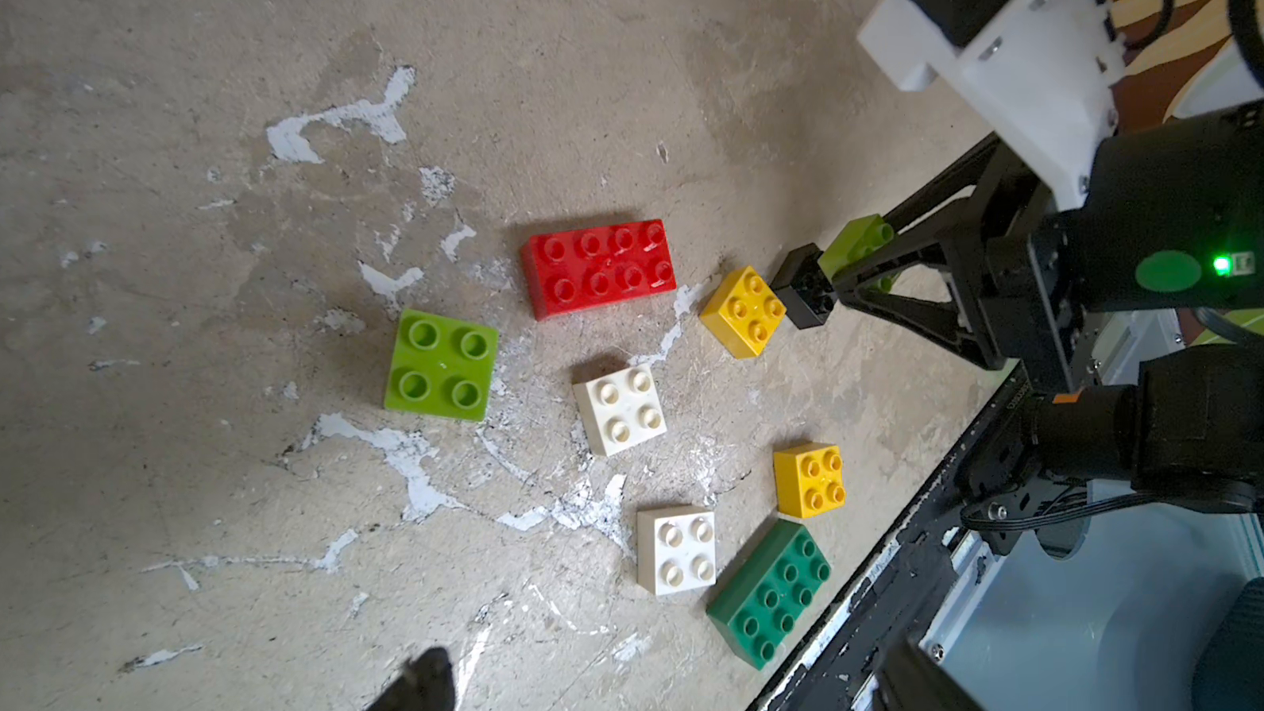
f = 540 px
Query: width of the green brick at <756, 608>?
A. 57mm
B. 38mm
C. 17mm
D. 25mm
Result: B.
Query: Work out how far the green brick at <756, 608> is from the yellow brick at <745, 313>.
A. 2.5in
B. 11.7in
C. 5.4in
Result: C.
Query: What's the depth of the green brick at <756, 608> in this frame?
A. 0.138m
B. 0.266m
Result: B.
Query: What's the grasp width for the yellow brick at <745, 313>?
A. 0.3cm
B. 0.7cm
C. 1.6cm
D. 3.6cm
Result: D.
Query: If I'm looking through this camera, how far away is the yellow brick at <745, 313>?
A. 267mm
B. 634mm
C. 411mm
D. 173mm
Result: A.
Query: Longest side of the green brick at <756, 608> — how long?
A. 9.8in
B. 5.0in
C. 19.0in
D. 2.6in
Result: D.
